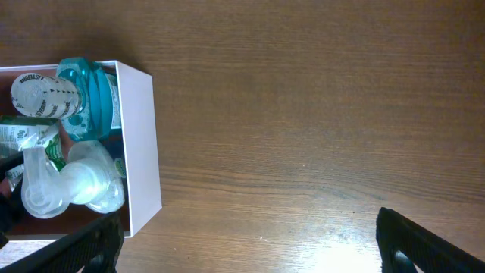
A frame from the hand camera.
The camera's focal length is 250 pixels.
Would the hand remain short of the teal mouthwash bottle following a 5 centimetres forward move along its axis? Yes
What is the lateral distance, with direction, from the gripper tips to the teal mouthwash bottle? Tell me briefly. Something like 13.7 centimetres to the left.
How much should the hand move up or down, in its own frame, to line up with the teal mouthwash bottle? Answer in a sentence. Shift 1.7 centimetres up to line up.
